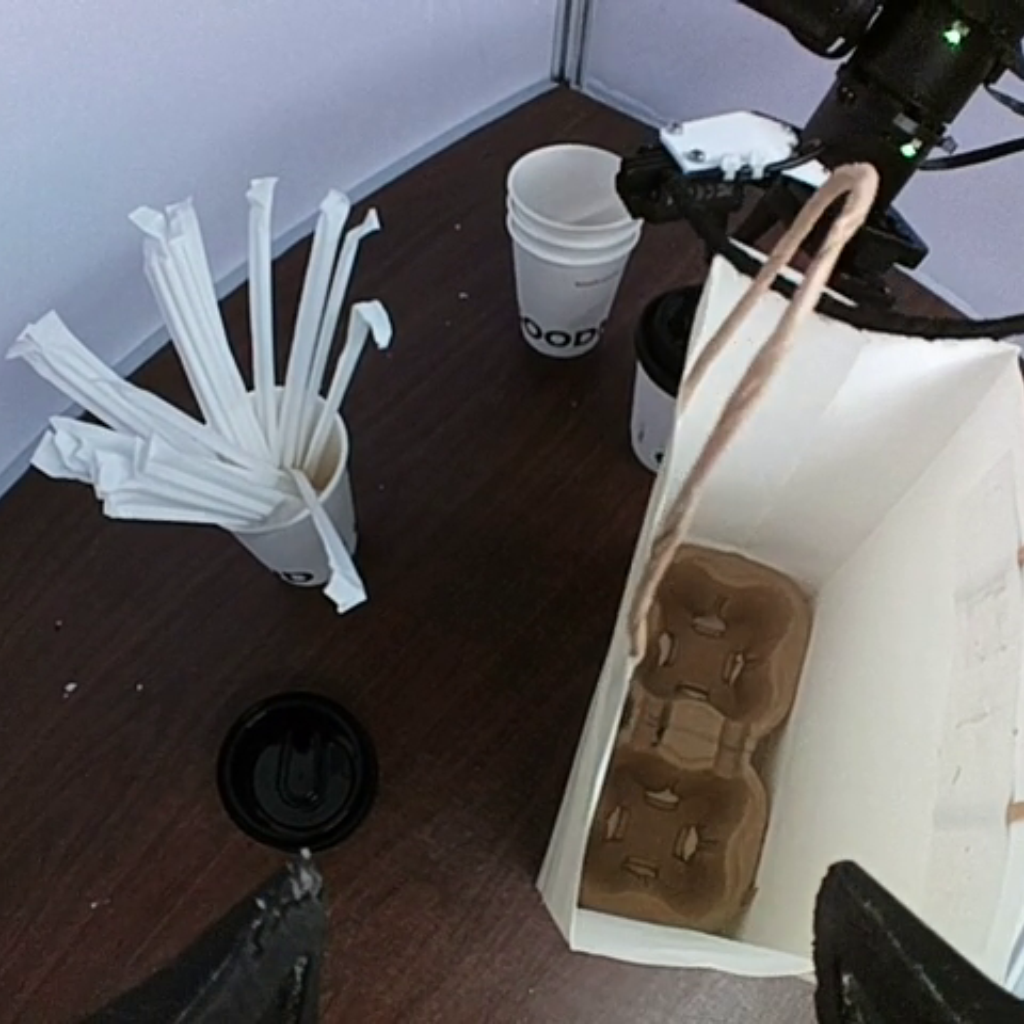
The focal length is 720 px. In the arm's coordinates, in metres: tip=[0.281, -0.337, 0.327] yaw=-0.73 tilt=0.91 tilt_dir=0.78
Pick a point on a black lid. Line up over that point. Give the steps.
Black lid: pixel (297, 758)
Where the gripper would land: (527, 889)
Error right in the picture ≈ -0.132 m
Error up in the picture ≈ 0.065 m
Picture right, in the arm's axes = (cos(yaw), sin(yaw)) = (cos(-0.73), sin(-0.73)) = (0.745, -0.667)
Picture up, in the arm's axes = (-sin(yaw), cos(yaw)) = (0.667, 0.745)
Move = error right × picture right + error up × picture up = -0.132 × (0.745, -0.667) + 0.065 × (0.667, 0.745) = (-0.055, 0.136) m
Goal = tip + move = (0.281, -0.337) + (-0.055, 0.136) = (0.226, -0.201) m
Distance to move = √((-0.055)² + 0.136²) = 0.147 m
Lined up already (within 0.02 m)? 0.147 ≥ 0.02, so no
